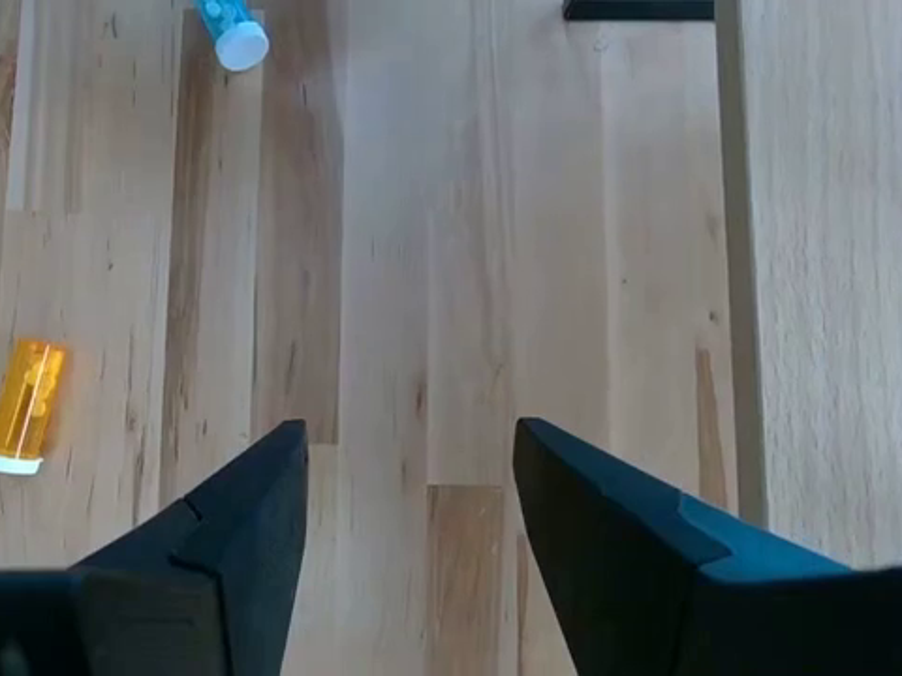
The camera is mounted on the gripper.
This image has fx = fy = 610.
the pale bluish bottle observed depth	0.302m
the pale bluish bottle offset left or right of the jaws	0.075m left
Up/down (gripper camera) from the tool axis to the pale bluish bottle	Up
